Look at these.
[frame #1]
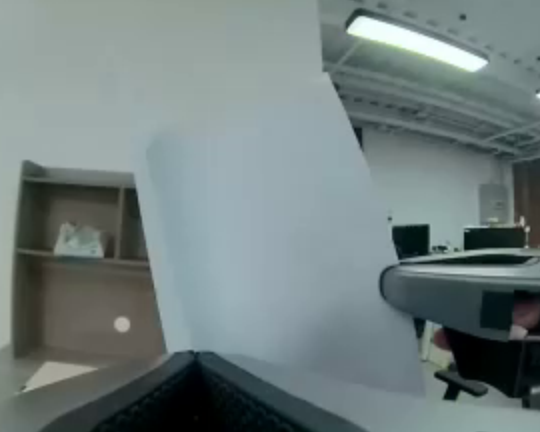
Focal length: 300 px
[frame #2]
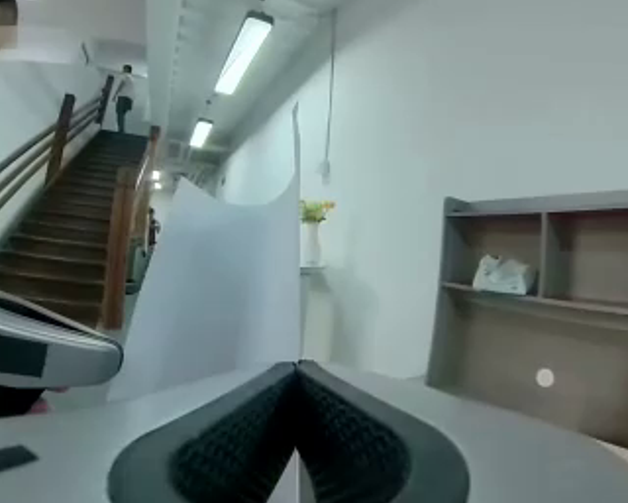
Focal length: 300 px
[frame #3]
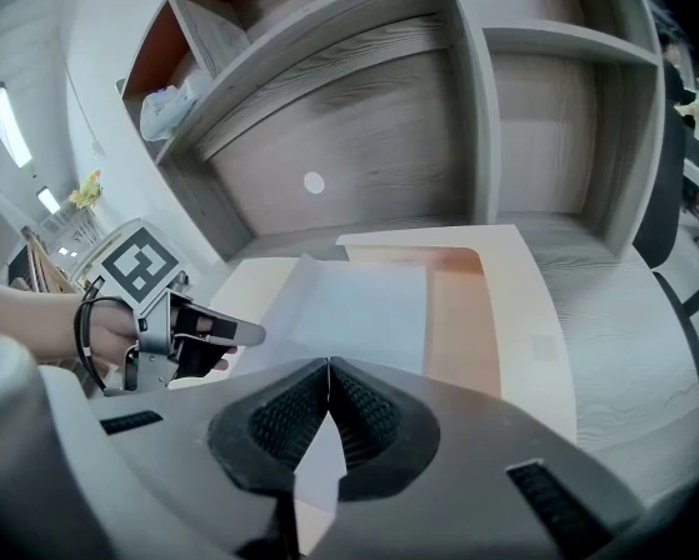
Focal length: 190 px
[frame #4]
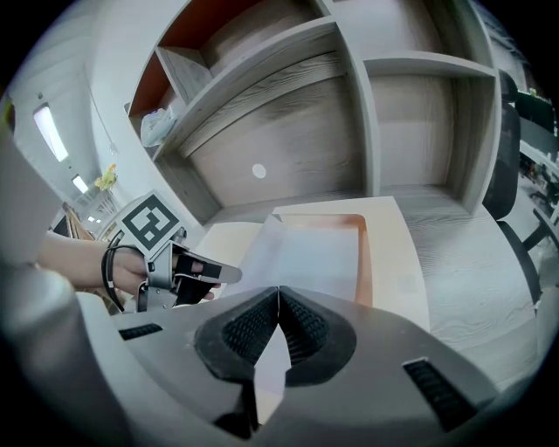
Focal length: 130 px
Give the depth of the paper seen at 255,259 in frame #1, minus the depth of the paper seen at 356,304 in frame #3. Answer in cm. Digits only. -10.1
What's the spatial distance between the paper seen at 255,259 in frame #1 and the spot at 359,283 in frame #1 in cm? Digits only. 6.4
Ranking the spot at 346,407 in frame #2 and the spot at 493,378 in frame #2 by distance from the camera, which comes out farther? spot at 493,378 in frame #2
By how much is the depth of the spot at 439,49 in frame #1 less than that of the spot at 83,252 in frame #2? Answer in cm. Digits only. 90.7
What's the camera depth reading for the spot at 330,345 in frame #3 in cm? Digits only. 22.7
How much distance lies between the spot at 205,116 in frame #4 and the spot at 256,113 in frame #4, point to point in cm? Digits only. 14.9
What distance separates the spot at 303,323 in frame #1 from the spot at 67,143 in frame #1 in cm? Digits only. 99.9
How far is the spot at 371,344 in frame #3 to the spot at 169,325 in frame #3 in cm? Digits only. 20.5
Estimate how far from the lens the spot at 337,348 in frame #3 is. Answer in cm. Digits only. 22.3
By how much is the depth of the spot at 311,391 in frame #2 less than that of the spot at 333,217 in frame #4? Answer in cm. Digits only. 15.7
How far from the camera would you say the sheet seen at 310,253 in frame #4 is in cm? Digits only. 24.6
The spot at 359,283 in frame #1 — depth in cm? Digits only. 17.8
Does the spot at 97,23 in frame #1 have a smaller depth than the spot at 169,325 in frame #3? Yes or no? No.
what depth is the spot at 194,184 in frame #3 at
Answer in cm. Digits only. 37.0
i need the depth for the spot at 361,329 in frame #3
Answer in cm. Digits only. 23.4
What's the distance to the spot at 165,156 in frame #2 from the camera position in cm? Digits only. 428.9
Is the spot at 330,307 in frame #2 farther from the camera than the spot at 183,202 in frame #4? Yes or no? Yes.
